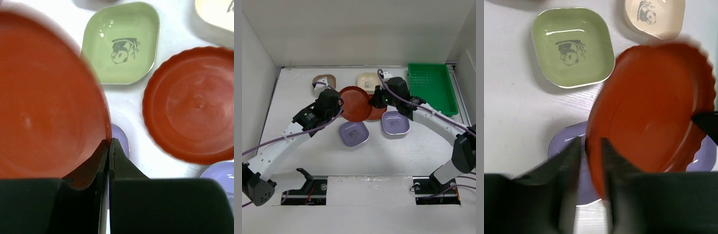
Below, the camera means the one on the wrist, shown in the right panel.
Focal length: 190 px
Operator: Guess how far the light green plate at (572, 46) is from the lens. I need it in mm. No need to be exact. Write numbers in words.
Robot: Three hundred seventy-four millimetres.
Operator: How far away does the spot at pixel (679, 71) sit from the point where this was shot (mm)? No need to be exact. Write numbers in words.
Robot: One hundred ninety-nine millimetres.
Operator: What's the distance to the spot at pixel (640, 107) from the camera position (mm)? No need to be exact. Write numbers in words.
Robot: One hundred eighty millimetres.
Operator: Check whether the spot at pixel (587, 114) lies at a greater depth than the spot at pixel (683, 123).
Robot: Yes.
